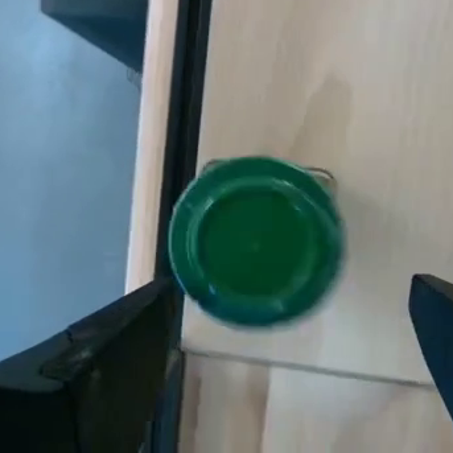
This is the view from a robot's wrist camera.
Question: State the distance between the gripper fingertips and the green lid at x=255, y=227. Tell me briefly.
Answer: The separation between the fingertips and the green lid at x=255, y=227 measures 0.020 metres.

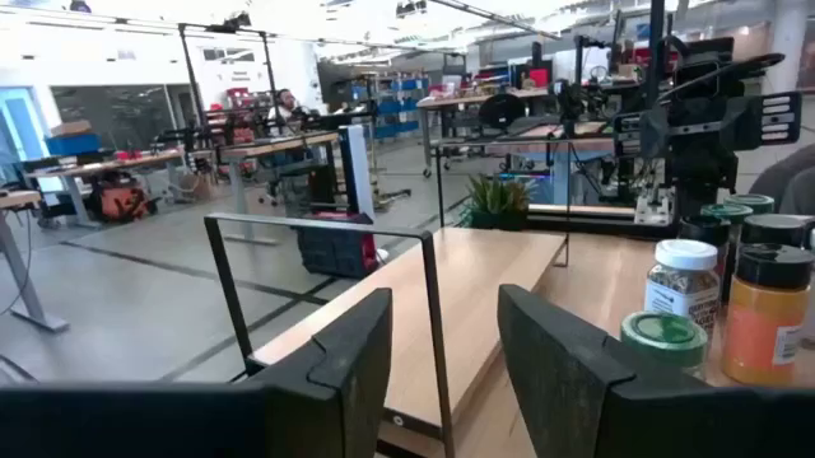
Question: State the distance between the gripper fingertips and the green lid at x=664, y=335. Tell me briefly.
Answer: The separation between the fingertips and the green lid at x=664, y=335 measures 0.259 metres.

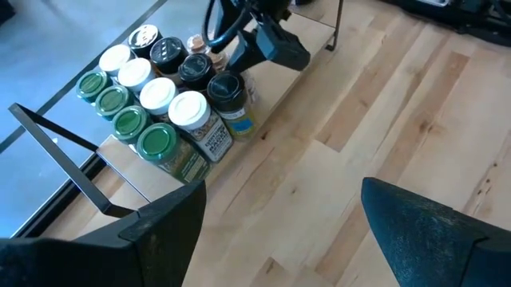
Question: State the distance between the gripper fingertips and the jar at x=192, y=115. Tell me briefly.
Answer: The separation between the fingertips and the jar at x=192, y=115 measures 0.192 metres.

